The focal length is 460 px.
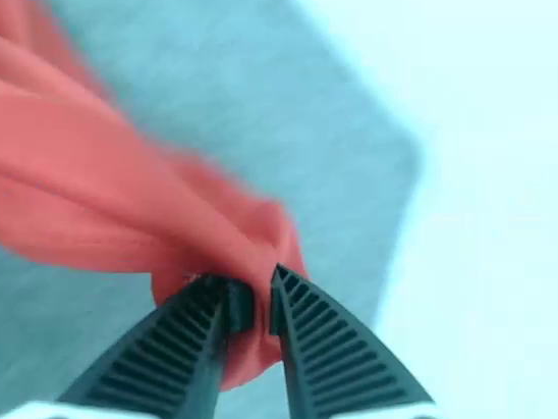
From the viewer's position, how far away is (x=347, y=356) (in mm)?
94

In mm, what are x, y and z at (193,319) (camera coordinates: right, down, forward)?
(-20, 25, 107)

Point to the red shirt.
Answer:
(87, 197)

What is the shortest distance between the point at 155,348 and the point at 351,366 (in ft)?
0.129

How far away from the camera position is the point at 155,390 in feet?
0.275

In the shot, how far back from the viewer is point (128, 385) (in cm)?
8.5

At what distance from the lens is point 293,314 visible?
0.107m

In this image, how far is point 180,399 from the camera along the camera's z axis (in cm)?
8.4

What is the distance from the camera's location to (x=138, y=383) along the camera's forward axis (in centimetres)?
8.4

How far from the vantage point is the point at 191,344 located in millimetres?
100

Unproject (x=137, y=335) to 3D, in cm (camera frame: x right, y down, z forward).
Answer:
(-2.9, 2.6, 9.7)

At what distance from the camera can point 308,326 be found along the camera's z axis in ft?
0.335
